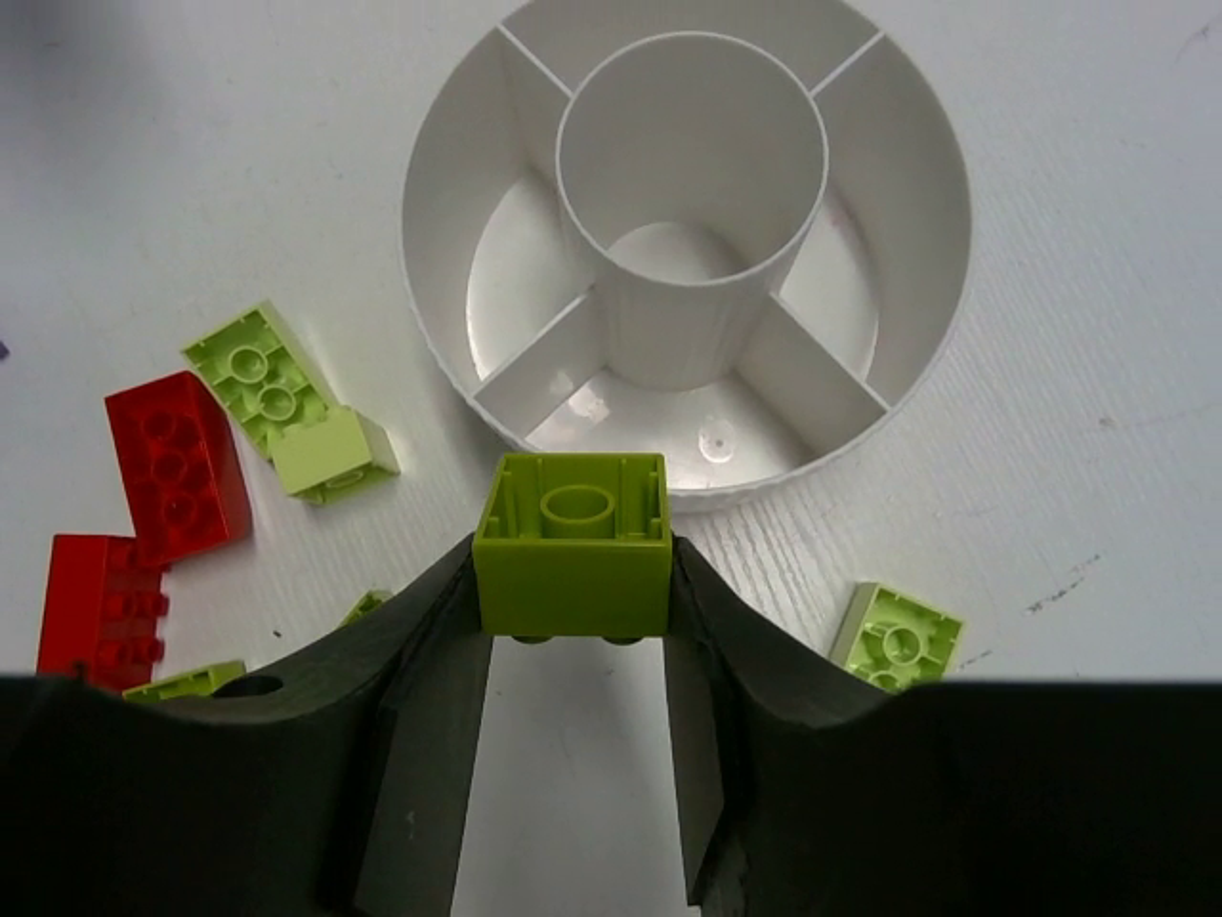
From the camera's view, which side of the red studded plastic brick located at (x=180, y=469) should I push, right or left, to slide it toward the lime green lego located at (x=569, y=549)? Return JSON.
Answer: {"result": "left"}
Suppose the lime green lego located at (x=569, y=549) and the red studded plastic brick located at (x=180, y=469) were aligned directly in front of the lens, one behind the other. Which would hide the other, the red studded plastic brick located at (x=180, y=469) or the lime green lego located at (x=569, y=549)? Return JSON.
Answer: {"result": "the lime green lego"}
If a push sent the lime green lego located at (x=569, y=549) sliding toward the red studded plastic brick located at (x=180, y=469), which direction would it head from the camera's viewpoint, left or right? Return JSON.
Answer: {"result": "left"}
